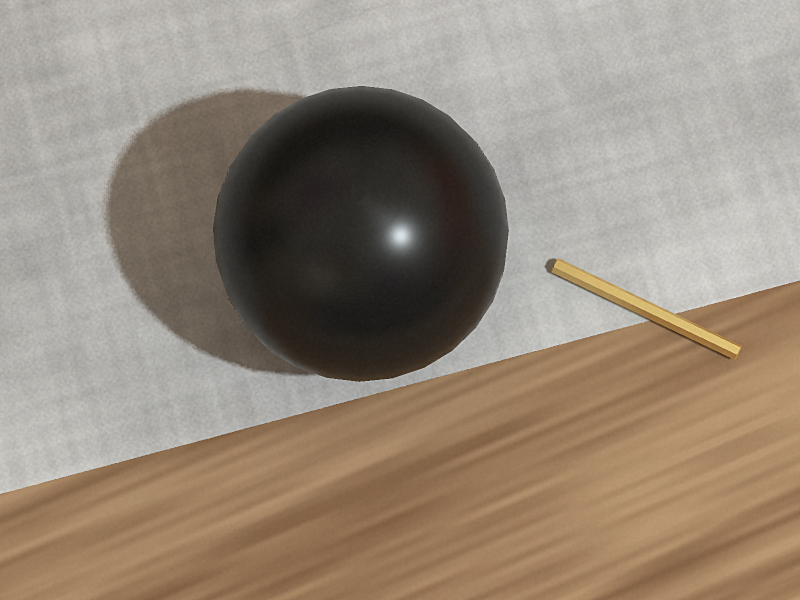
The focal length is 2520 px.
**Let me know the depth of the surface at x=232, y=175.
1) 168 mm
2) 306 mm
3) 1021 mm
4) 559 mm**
4

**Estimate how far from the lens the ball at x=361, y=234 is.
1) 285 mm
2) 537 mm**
2

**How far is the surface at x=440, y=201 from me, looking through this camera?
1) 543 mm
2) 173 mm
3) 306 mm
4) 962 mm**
1

